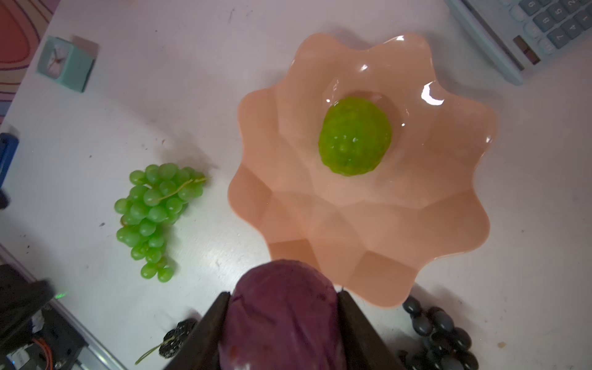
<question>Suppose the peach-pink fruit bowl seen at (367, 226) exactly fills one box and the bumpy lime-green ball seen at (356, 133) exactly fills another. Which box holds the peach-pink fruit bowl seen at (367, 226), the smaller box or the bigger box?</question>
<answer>The bigger box</answer>
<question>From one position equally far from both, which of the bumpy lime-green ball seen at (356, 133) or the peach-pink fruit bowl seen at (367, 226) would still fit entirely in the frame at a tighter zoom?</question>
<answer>The bumpy lime-green ball</answer>
